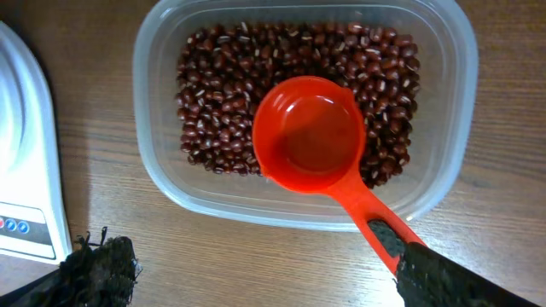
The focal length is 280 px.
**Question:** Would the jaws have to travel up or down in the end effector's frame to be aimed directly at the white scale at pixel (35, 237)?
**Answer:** down

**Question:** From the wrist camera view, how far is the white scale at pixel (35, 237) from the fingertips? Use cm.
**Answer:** 27.2

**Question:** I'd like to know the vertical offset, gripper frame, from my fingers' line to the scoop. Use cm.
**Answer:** 1.7 up

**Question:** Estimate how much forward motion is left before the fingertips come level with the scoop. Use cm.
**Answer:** 7.4

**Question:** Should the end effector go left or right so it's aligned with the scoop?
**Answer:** right

